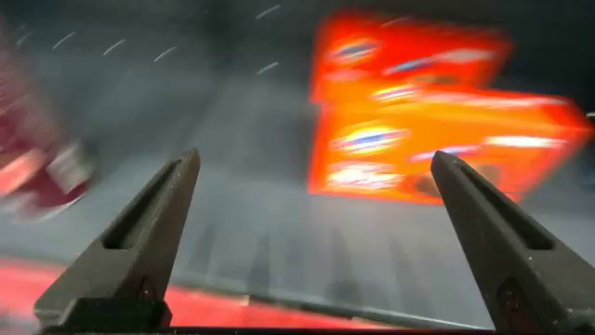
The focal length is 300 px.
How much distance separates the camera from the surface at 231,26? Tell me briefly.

Roughly 0.363 m from the viewpoint.

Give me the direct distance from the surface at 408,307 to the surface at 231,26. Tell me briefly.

Close to 0.344 m.

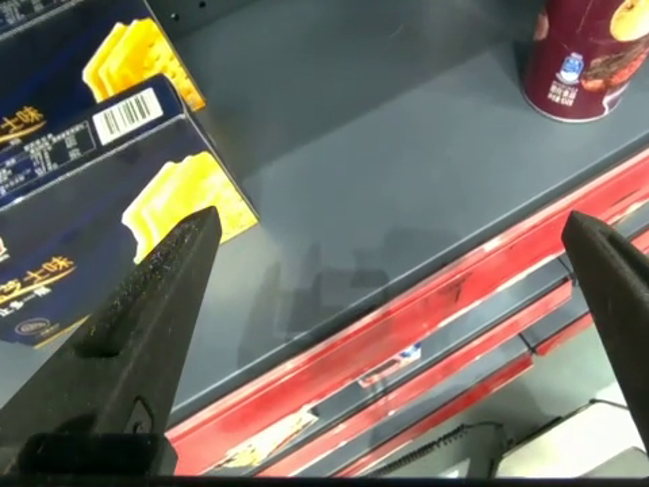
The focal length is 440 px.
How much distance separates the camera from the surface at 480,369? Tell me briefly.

Roughly 0.970 m from the viewpoint.

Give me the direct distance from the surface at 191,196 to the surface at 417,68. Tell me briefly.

Close to 0.191 m.

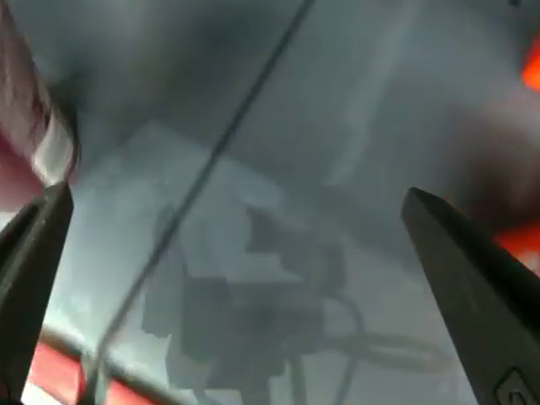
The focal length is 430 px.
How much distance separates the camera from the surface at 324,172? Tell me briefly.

Roughly 0.246 m from the viewpoint.

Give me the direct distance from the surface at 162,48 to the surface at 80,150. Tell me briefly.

Close to 0.081 m.

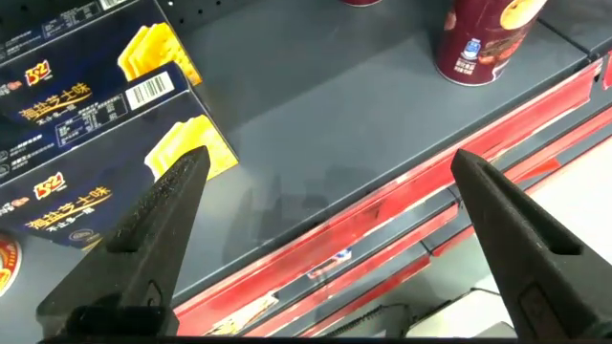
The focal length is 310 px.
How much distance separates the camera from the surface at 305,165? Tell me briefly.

Roughly 0.277 m from the viewpoint.

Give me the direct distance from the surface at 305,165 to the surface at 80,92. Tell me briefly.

Close to 0.205 m.

